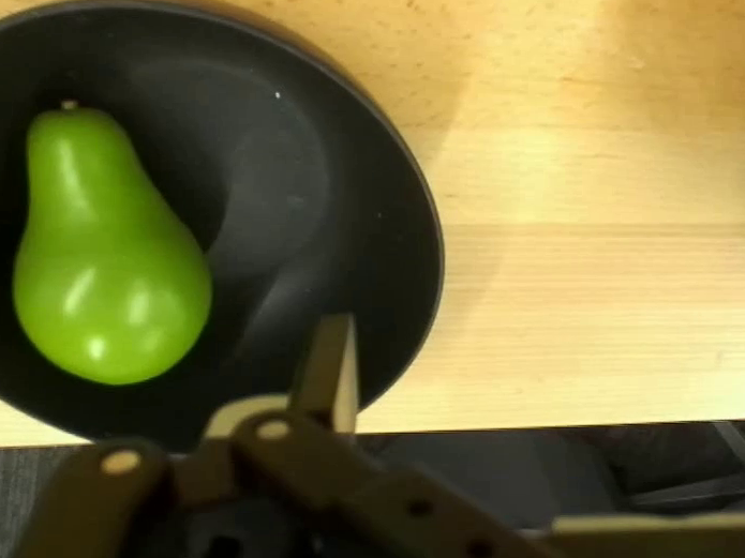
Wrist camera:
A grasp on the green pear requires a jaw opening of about 2.4 inches.
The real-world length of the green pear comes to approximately 3.3 inches.
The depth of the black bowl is 11.3 inches.
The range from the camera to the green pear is 10.3 inches.
